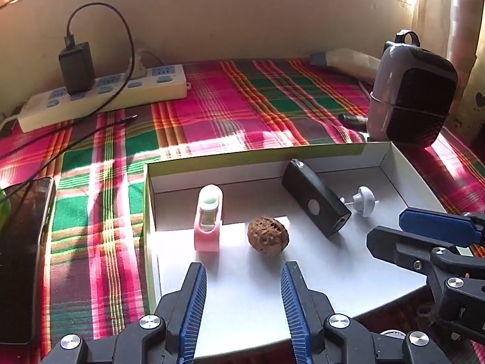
Query: Which direction, right or left, in the image should the walnut be carried to place it onto the power strip?
Result: left
Query: Along the image's horizontal, which way should someone push the power strip to move it toward the walnut, right or left?
Result: right
Query: First claim: the power strip is nearer the camera than the walnut. Second claim: the walnut is nearer the camera than the power strip. Which is false, the first claim or the second claim?
Result: the first claim
